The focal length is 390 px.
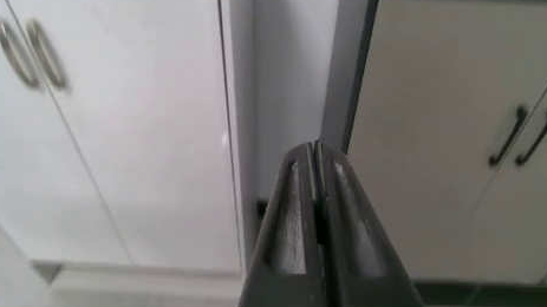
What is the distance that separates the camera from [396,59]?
0.579m

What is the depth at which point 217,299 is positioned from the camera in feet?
3.384

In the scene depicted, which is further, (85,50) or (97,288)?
(97,288)

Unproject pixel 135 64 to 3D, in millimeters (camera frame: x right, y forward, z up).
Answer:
(-211, 600, 135)

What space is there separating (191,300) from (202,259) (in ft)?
0.369

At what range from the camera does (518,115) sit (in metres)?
0.657

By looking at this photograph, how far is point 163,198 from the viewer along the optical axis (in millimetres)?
879

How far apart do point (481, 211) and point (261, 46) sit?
2.112 ft

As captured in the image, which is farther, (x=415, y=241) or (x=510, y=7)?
(x=415, y=241)

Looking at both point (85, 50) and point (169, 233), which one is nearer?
point (85, 50)

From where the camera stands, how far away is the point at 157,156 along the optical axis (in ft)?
2.500

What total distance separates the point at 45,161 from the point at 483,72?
0.835 metres

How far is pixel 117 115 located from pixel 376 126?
0.456 meters

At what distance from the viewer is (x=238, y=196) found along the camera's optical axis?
2.732 feet

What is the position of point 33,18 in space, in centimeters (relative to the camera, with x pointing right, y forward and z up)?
(-33.4, 55.3, 18.8)

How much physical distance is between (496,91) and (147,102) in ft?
1.898

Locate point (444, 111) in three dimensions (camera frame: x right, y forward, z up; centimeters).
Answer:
(29.5, 66.0, 7.2)

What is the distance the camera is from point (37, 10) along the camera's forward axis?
1.779ft

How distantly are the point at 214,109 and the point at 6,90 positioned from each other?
34.8cm

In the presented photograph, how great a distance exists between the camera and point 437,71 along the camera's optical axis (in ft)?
1.956

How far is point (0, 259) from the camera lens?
1059 mm
